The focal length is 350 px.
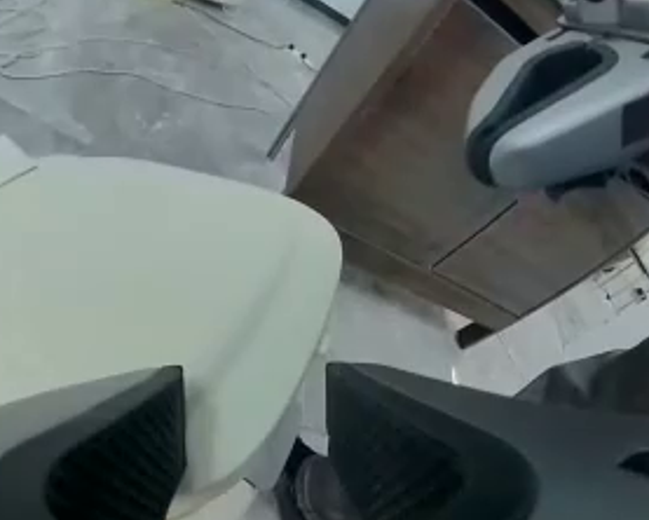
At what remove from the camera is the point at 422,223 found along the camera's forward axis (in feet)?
2.369

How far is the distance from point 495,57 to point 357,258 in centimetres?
48.5

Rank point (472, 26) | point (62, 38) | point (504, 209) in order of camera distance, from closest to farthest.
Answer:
point (472, 26) < point (504, 209) < point (62, 38)

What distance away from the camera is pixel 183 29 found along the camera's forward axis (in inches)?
49.24

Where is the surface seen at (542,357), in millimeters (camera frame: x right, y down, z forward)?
(903, 417, 1409)

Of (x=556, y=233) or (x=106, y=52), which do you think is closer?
(x=556, y=233)

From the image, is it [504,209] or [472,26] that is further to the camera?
[504,209]

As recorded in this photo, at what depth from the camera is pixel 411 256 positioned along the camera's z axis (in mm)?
796

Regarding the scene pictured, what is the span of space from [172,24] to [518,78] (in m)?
1.590

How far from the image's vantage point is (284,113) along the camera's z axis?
130.9 cm

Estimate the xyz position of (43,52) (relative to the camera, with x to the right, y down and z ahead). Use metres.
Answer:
(-0.818, -0.599, 0.721)

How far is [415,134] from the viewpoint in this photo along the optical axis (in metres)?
0.563

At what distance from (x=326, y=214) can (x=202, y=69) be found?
89.6 centimetres

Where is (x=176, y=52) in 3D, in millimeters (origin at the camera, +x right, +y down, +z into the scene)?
(-547, -789, 1119)

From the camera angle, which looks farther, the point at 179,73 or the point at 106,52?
the point at 179,73

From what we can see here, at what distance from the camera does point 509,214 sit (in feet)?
2.297

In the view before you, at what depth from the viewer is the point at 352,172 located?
2.048 feet

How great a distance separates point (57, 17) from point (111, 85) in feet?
1.439

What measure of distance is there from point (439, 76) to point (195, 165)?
653 millimetres

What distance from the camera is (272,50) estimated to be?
162.8 cm

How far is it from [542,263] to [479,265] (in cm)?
16.2

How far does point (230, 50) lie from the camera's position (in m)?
1.369

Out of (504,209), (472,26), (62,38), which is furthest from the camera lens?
(62,38)
